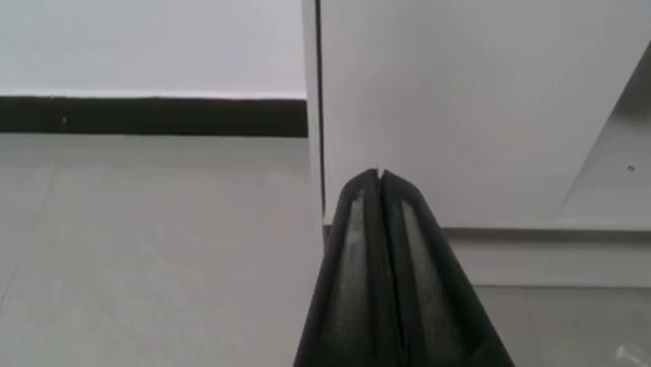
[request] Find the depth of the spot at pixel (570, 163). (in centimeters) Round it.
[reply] Estimated at 46 centimeters.
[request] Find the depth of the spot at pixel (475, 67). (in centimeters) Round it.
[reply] Estimated at 38 centimeters.
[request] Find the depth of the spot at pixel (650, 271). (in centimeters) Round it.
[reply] Estimated at 62 centimeters.
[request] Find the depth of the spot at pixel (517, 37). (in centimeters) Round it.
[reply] Estimated at 36 centimeters.
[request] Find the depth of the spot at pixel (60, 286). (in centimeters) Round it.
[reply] Estimated at 63 centimeters.
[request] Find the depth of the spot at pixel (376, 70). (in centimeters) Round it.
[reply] Estimated at 39 centimeters.
